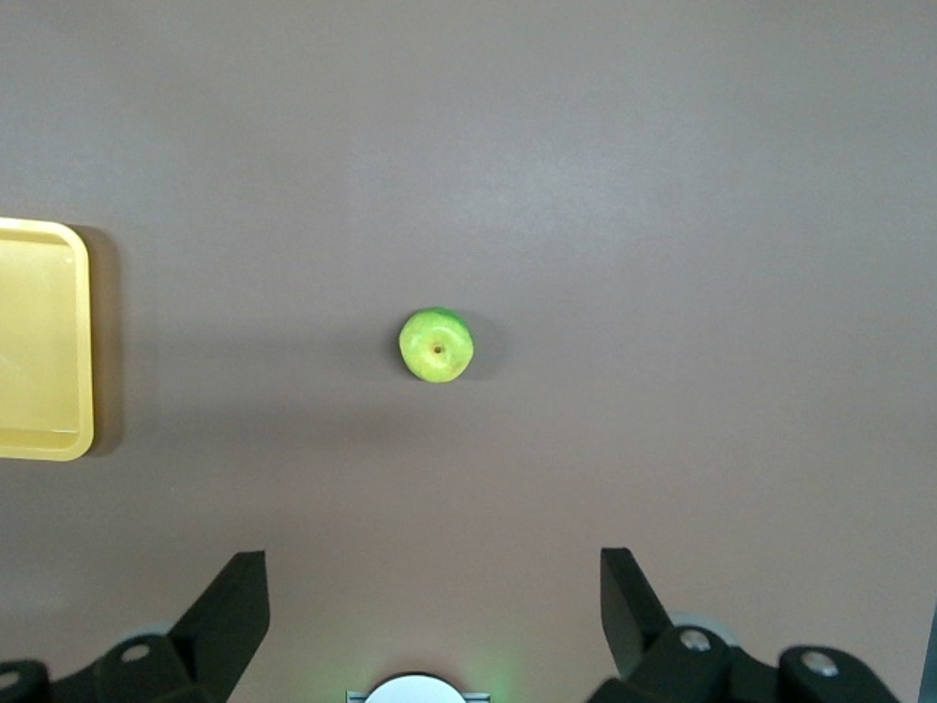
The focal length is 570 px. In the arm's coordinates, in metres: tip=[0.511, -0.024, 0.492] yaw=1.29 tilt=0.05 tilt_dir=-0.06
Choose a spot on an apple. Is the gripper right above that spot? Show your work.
Apple: pixel (437, 347)
Spot straight below the gripper: (452, 343)
Error right in the picture ~ -0.016 m
Error up in the picture ~ -0.005 m
Picture right, in the arm's axes = (cos(yaw), sin(yaw)) = (cos(1.29), sin(1.29)) = (0.277, 0.961)
Picture up, in the arm's axes = (-sin(yaw), cos(yaw)) = (-0.961, 0.277)
Move = error right * picture right + error up * picture up = -0.016 * (0.277, 0.961) + (-0.005) * (-0.961, 0.277) = (0.000, -0.017) m
Goal = tip + move = (0.511, -0.024) + (0.000, -0.017) = (0.511, -0.041) m
Length of the move = sqrt(0.000**2 + (-0.017)**2) = 0.017 m
Lined up (within 0.02 m)? 0.017 < 0.02, so yes
